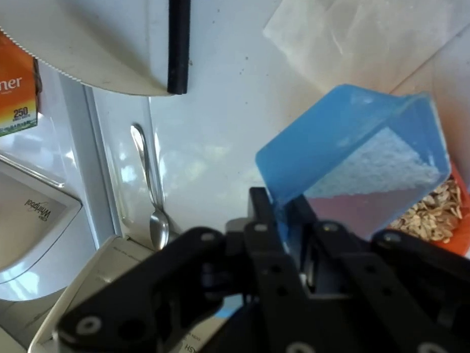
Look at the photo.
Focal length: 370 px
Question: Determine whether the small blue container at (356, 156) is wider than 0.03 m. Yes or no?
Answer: yes

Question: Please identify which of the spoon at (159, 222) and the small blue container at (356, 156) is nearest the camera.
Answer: the small blue container

